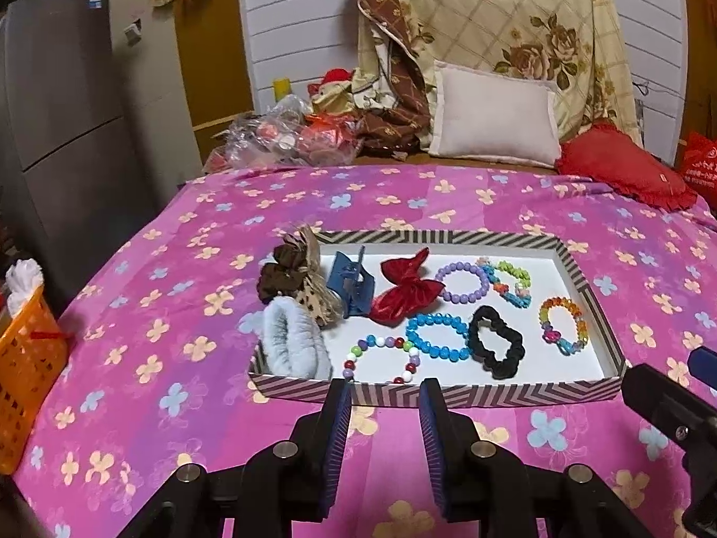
Length of the straight line joining the black scrunchie near 501,368 and the white pillow near 489,116 (centimetres)? Number only.
Answer:
85.2
How wide is the black scrunchie near 501,368, for grasping purposes (centimetres)? Number only.
Answer:
6.1
Quick one: the black scrunchie near 501,368 or the red bow near 413,292, which is farther out from the camera?
Answer:
red bow
Depth reading at the white pillow near 489,116 (centimetres)? Number only.
Answer:
81.6
